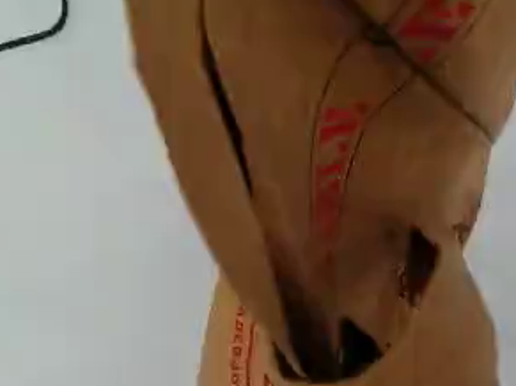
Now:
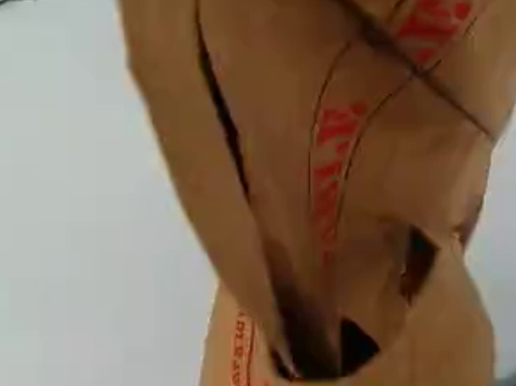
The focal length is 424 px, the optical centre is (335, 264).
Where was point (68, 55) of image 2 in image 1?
[37, 111]
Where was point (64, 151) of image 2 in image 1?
[39, 215]
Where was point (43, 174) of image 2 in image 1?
[17, 240]
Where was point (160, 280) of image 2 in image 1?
[152, 351]
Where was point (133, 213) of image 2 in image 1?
[119, 280]
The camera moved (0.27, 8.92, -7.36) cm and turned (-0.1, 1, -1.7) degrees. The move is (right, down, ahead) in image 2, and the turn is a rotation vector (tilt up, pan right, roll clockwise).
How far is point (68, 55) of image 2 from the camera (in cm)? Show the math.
In image 1: (37, 111)
Lens distortion: small
Without the rotation = (37, 111) rotated by (0.1, -1, 1.7) degrees = (30, 99)
Parallax in y = 99 - 55 = 44 px
Pixels from centre = 99 - 264 = -165 px
Depth = (focal length * move down - pixels from centre * move ahead) / parallax = (424 * 8.92 - (-165) * (-7.36)) / 44 = (3782.08 - 1214.4) / 44 = 2567.68 / 44 = 58.4 cm
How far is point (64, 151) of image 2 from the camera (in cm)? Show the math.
In image 1: (39, 215)
Lens distortion: small
Without the rotation = (39, 215) rotated by (0.1, -1, 1.7) degrees = (29, 205)
Parallax in y = 205 - 151 = 54 px
Pixels from centre = 205 - 264 = -59 px
Depth = (focal length * move down - pixels from centre * move ahead) / parallax = (424 * 8.92 - (-59) * (-7.36)) / 54 = (3782.08 - 434.24) / 54 = 3347.84 / 54 = 62.0 cm
